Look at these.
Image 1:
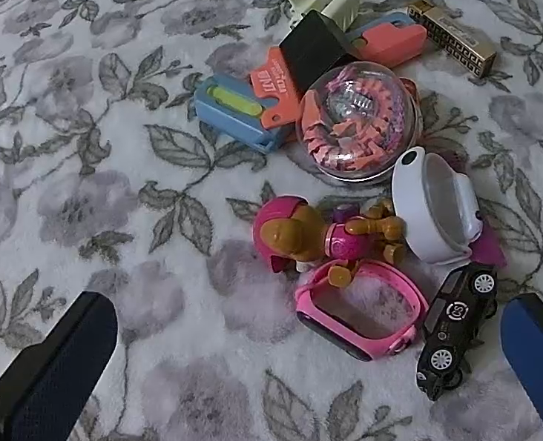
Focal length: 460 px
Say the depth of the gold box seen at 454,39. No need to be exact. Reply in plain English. The gold box seen at 454,39 sits 29 cm from the camera.
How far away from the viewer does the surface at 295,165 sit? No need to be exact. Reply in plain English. In this image, the depth of the surface at 295,165 is roughly 28 cm.
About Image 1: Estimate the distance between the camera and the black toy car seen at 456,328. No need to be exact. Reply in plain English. The camera's distance to the black toy car seen at 456,328 comes out to 20 cm.
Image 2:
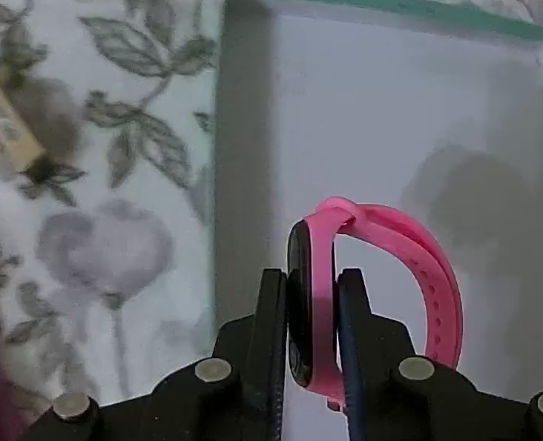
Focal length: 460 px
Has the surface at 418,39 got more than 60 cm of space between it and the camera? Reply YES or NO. NO
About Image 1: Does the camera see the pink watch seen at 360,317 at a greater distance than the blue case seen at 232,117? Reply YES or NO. NO
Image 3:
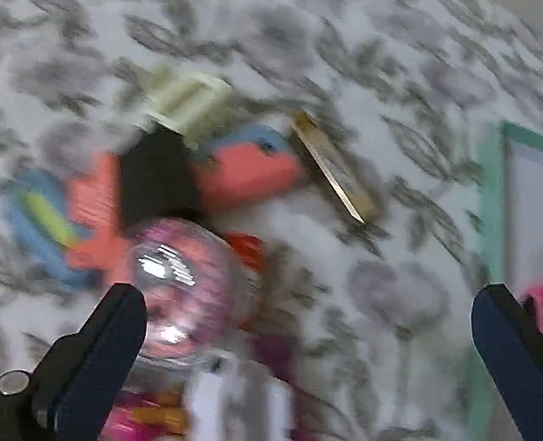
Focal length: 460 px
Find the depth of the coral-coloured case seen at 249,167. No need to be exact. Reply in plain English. Looking through the camera, the coral-coloured case seen at 249,167 is about 26 cm away.
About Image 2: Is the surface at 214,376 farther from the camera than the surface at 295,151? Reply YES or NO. NO
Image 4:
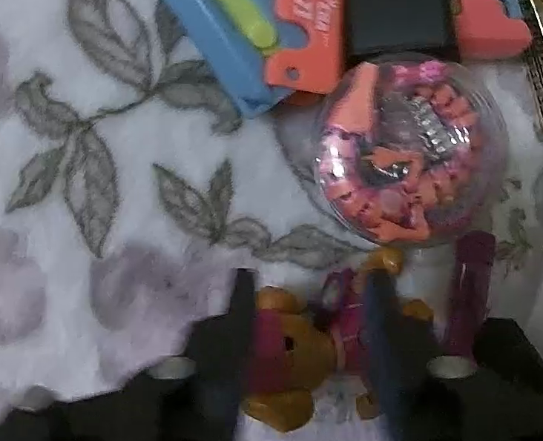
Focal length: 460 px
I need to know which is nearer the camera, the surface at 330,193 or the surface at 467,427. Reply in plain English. From the camera's viewpoint, the closer of the surface at 330,193 and the surface at 467,427 is the surface at 467,427.
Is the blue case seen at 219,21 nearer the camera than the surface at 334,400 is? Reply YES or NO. YES
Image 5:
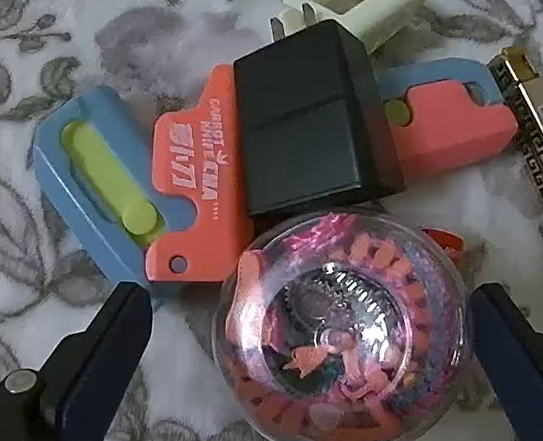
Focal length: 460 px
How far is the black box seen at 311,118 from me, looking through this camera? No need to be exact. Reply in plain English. In this image, the depth of the black box seen at 311,118 is roughly 12 cm.
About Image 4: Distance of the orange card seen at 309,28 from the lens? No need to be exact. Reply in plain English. The orange card seen at 309,28 appears at a camera distance of 15 cm.
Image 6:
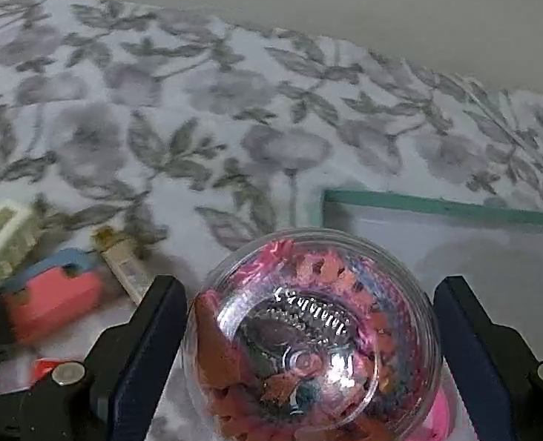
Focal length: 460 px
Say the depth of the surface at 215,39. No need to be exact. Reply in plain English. The surface at 215,39 lies at roughly 41 cm from the camera.
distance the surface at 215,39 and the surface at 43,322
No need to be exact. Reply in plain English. The straight-line distance between the surface at 215,39 and the surface at 43,322 is 30 cm.
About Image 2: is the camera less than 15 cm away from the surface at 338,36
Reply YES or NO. NO
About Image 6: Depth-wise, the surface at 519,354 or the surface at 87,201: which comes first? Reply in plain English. The surface at 519,354 and the surface at 87,201 differ in depth, and the closer of them is the surface at 519,354.
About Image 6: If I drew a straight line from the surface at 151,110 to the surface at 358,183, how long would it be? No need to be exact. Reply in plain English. The estimated distance from the surface at 358,183 to the surface at 151,110 is 17 cm.
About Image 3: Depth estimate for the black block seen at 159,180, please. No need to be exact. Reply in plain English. The black block seen at 159,180 sits 22 cm from the camera.
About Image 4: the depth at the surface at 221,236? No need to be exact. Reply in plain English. The z-distance from the camera to the surface at 221,236 is 16 cm.
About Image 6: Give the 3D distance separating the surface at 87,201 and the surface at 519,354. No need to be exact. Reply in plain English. The 3D distance between the surface at 87,201 and the surface at 519,354 comes to 29 cm.
